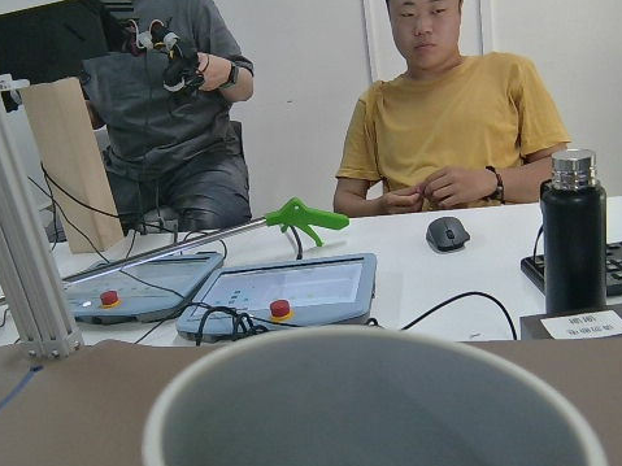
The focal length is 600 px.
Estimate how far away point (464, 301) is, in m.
0.89
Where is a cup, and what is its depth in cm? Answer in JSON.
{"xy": [347, 440], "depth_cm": 15.2}
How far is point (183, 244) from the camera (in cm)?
115.1
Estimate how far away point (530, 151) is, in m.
1.43
